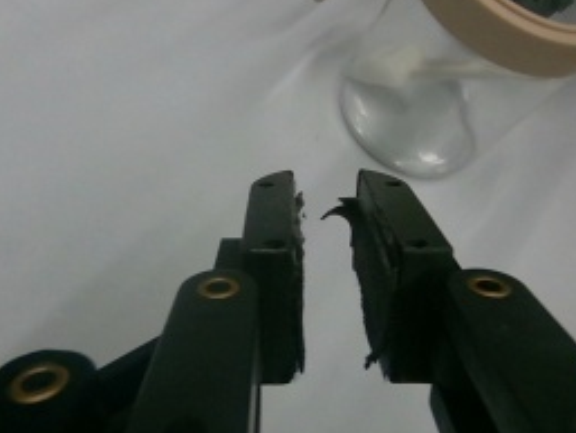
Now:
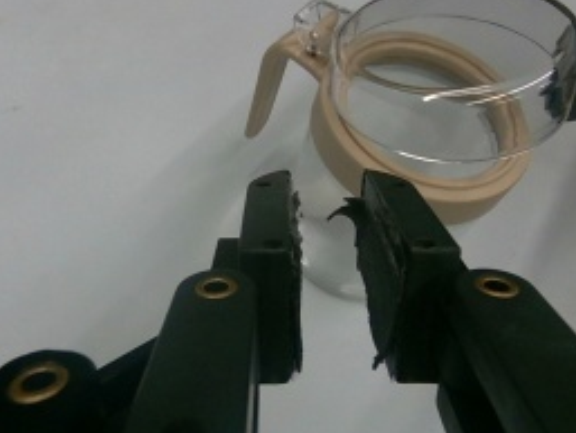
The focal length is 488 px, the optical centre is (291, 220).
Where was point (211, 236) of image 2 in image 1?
[272, 94]
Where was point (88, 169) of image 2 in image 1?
[149, 11]
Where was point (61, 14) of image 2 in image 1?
out of view
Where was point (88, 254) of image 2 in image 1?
[149, 92]
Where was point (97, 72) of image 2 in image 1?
out of view
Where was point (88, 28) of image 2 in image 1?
out of view
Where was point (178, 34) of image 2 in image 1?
out of view
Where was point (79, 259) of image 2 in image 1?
[140, 95]
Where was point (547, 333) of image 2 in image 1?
on the gripper
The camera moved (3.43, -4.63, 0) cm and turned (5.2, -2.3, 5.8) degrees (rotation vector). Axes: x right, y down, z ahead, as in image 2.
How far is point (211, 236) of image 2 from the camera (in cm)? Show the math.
In image 1: (272, 94)
Lens distortion: small
Without the rotation = (272, 94) rotated by (-5.2, 2.3, -5.8) degrees = (282, 142)
Parallax in y = 142 - 236 = -94 px
Pixels from centre = 142 - 220 = -78 px
Depth = (focal length × move down - pixels from centre × move ahead) / parallax = (488 × (-4.63) - (-78) × 0) / (-94) = (-2259.44 - 0) / (-94) = -2259.44 / (-94) = 24.0 cm
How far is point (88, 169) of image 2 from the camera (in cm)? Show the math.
In image 1: (149, 11)
Lens distortion: small
Without the rotation = (149, 11) rotated by (-5.2, 2.3, -5.8) degrees = (157, 77)
Parallax in y = 77 - 169 = -92 px
Pixels from centre = 77 - 220 = -143 px
Depth = (focal length × move down - pixels from centre × move ahead) / parallax = (488 × (-4.63) - (-143) × 0) / (-92) = (-2259.44 - 0) / (-92) = -2259.44 / (-92) = 24.6 cm
